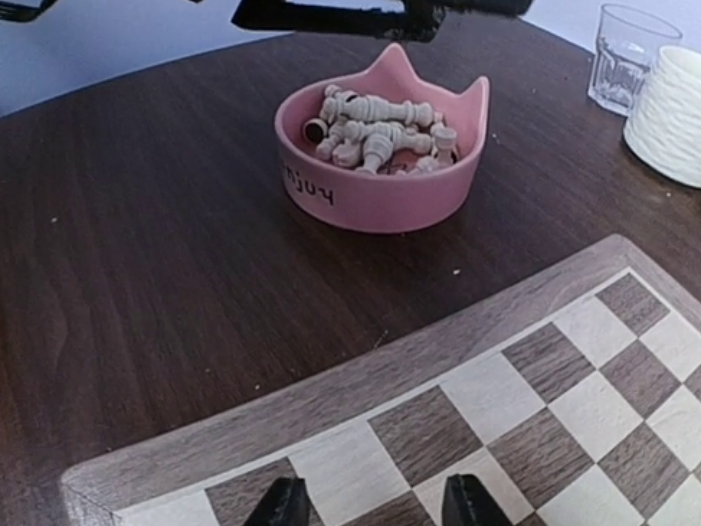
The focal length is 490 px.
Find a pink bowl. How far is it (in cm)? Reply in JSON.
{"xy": [350, 199], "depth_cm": 25.5}
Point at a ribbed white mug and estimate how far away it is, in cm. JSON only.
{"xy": [688, 123], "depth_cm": 30.3}
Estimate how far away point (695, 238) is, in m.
0.29
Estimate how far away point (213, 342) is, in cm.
21.2
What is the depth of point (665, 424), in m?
0.16
